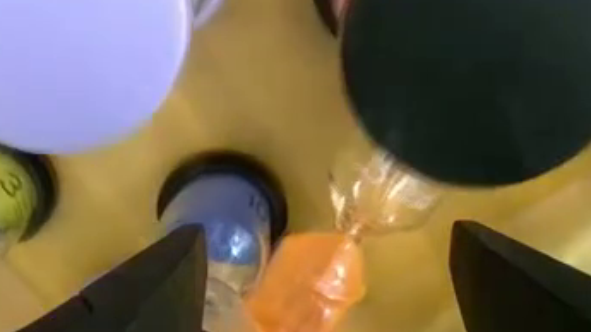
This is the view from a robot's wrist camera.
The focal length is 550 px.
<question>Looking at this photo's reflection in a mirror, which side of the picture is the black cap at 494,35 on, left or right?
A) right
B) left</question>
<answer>B</answer>
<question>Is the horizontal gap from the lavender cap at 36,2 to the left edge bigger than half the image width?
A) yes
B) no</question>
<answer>B</answer>
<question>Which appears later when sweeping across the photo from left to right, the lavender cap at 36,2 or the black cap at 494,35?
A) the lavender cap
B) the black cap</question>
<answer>B</answer>
